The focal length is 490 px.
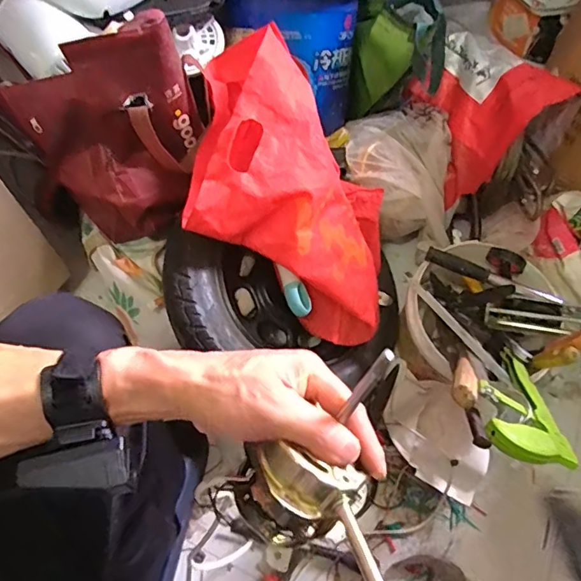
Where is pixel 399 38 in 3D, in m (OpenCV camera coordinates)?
(0.176, -0.409, 0.797)

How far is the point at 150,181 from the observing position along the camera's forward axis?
72.7 centimetres

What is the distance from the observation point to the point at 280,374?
31.5 centimetres

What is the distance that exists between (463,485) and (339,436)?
503mm

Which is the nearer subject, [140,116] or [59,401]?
[59,401]

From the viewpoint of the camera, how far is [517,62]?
31.67 inches

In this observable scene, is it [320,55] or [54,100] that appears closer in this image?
[54,100]

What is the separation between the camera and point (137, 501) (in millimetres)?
537

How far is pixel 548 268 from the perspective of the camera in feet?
2.590

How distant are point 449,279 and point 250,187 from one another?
0.421m

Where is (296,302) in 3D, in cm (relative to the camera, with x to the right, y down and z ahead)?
(0.8, 1.6, 65.9)

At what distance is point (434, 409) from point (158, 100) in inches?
23.81

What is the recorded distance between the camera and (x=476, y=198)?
0.867 meters

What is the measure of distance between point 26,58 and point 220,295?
1.387ft

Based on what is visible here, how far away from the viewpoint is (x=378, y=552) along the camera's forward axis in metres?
0.733

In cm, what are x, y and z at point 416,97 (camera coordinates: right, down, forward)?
(23.6, -36.0, 91.5)

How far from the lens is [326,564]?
2.343 feet

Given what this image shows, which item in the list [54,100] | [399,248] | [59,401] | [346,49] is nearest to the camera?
[59,401]

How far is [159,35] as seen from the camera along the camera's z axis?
0.555 metres

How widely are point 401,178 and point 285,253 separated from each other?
294 mm

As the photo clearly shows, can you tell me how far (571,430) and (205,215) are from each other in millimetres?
688

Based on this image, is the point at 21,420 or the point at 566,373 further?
the point at 566,373

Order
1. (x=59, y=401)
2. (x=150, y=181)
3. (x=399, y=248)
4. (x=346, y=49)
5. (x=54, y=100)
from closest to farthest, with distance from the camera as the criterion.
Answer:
(x=59, y=401) → (x=54, y=100) → (x=150, y=181) → (x=346, y=49) → (x=399, y=248)
